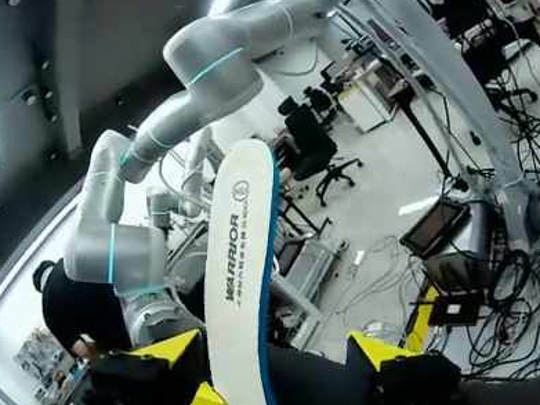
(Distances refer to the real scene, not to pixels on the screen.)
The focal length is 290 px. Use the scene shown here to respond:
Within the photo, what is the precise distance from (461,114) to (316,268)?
1.433 metres

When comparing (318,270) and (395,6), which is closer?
(395,6)

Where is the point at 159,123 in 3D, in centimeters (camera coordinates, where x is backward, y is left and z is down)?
(-50.9, 20.6, -15.1)

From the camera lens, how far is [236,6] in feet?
13.697

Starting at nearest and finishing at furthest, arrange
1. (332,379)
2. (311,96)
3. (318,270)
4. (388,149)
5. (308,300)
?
(332,379)
(308,300)
(318,270)
(388,149)
(311,96)

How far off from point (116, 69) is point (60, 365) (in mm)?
4708

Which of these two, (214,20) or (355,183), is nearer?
(214,20)

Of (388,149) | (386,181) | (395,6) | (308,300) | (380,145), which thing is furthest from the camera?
(380,145)

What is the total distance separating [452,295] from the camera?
3.006 ft

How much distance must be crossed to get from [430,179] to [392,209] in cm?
37.6

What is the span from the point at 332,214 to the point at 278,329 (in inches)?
53.51

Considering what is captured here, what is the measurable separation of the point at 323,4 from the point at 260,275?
0.749 metres

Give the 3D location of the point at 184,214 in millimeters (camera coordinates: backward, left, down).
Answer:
(-1444, 436, 58)

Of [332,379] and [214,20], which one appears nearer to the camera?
[332,379]

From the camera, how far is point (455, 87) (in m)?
0.600

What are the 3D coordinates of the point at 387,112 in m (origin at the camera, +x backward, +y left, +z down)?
(-3.746, -1.630, -1.294)

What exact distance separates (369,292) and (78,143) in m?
4.416

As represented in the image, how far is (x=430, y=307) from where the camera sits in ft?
3.357

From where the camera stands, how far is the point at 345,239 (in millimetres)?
2209

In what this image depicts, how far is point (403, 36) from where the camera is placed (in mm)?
570

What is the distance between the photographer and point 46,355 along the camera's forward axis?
3.127 m

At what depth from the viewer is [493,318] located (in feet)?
2.312

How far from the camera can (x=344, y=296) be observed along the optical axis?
1674mm
